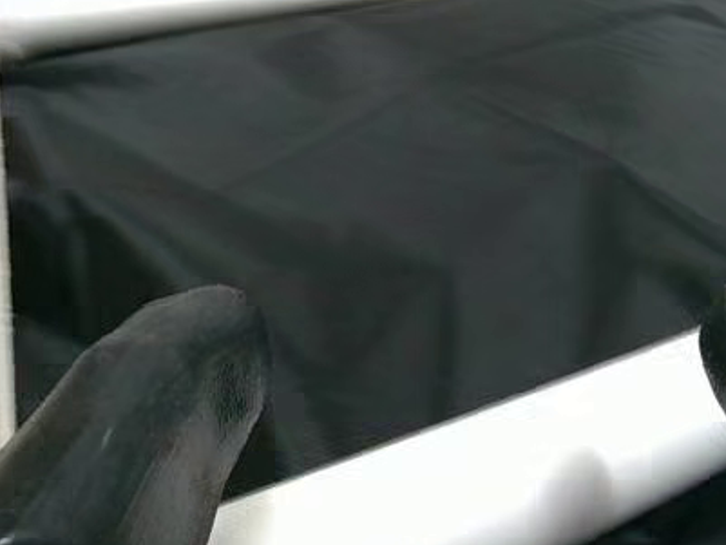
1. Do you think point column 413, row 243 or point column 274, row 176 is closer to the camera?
point column 413, row 243
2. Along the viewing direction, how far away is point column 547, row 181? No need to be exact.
28 cm
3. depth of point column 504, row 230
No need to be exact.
25 cm
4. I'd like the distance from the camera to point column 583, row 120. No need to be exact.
33 cm
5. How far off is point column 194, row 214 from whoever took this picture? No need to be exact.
27 cm
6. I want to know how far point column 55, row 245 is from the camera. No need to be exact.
27 cm
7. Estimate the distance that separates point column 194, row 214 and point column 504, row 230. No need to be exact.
11 cm
